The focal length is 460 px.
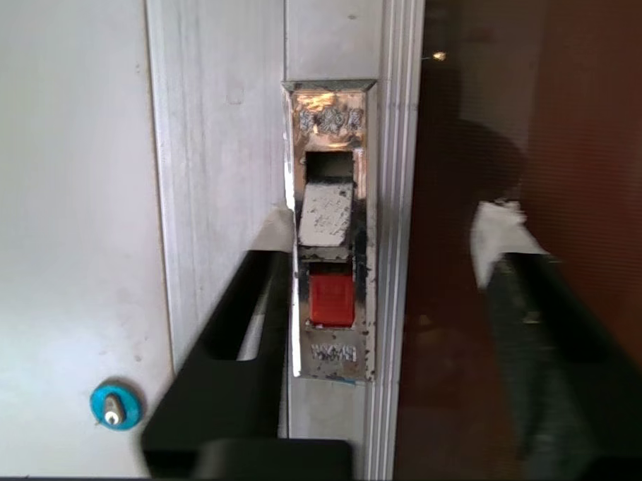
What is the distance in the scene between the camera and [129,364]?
0.405 m

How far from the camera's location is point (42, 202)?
380 mm

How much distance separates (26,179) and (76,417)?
0.715ft

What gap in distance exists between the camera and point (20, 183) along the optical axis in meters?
0.378

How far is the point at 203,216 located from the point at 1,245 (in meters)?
0.193

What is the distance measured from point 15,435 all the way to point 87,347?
0.127 meters

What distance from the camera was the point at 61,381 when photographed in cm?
42.1

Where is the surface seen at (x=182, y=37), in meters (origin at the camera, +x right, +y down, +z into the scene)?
(-0.091, -0.134, 0.303)

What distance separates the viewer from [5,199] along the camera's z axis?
1.258 feet

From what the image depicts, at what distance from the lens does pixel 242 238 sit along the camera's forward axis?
13.13 inches

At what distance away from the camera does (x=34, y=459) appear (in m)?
0.444

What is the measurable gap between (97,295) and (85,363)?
0.067m

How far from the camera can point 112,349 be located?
40.4cm

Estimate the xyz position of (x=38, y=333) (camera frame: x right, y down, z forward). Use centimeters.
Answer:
(-24.7, 8.2, 41.2)

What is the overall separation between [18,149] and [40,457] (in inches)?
11.34

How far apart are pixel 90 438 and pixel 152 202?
0.777 ft

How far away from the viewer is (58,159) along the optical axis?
14.50 inches

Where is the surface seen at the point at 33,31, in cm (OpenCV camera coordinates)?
(-21.0, -15.3, 34.2)
